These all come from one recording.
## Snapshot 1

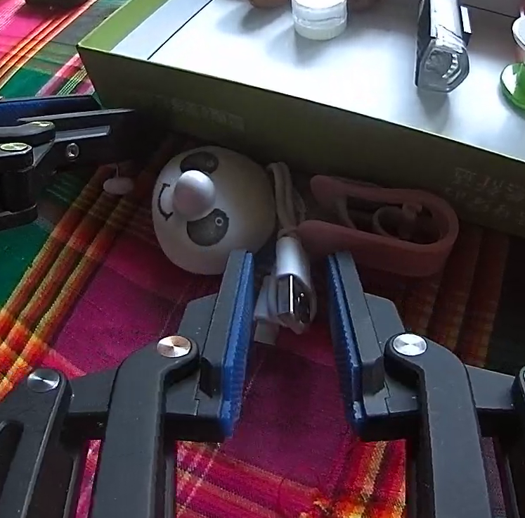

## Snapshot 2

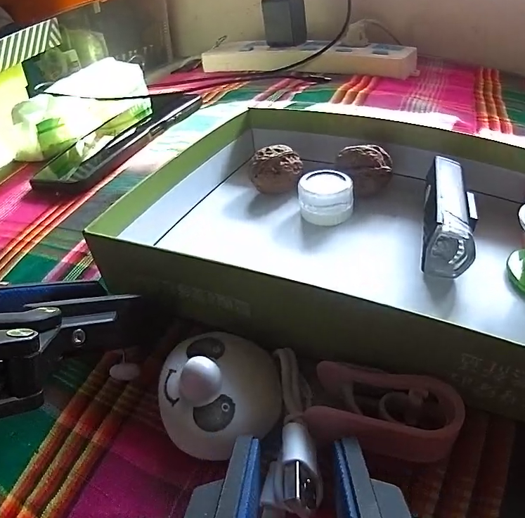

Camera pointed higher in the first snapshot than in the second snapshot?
no
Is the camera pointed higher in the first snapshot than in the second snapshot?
no
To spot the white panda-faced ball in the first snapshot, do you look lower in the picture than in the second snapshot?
no
